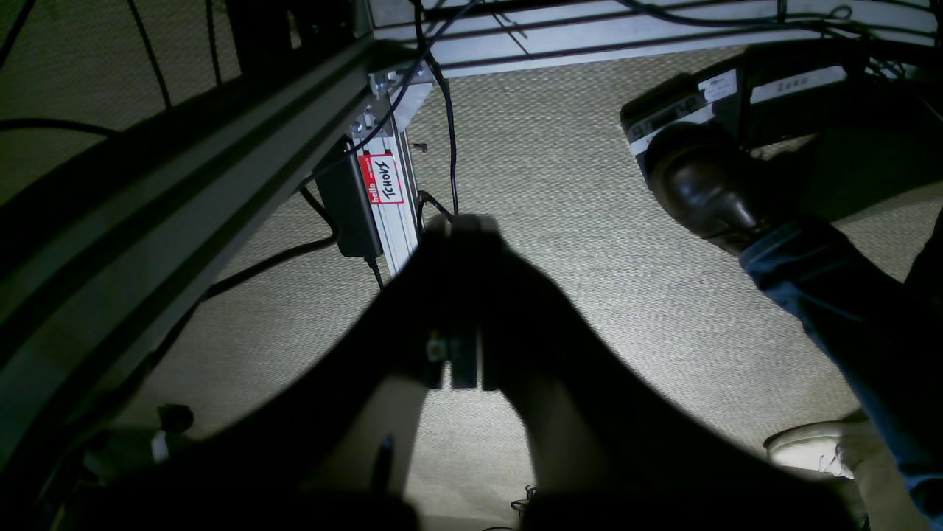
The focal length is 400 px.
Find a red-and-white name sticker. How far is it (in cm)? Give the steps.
Location: (378, 164)
Endpoints: (376, 154), (387, 203)
Span in the image = √((387 - 376)² + (203 - 154)²) = 50 px
Actual span ≈ 6.7 cm
Depth = focal length × actual span / span in the image = 400 × 6.7 / 50 = 53.6 cm
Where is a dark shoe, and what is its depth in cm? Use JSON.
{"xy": [705, 181], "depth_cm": 46.3}
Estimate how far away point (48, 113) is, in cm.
62.4
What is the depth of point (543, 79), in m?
0.51
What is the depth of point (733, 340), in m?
0.76
